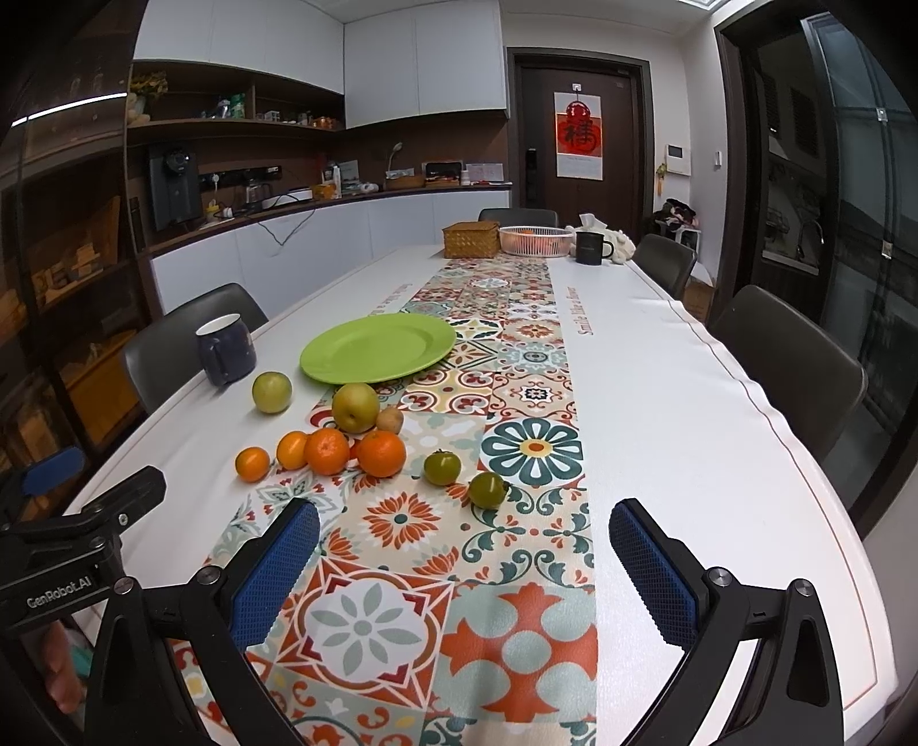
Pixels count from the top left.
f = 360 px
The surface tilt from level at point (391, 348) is 1 deg.
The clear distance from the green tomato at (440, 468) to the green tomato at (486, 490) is 0.018 metres.
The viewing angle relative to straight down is 61 deg.
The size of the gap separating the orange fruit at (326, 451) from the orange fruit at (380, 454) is 0.011 metres.
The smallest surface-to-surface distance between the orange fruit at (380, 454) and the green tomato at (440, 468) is 0.019 metres.
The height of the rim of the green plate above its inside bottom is 0.015 metres.
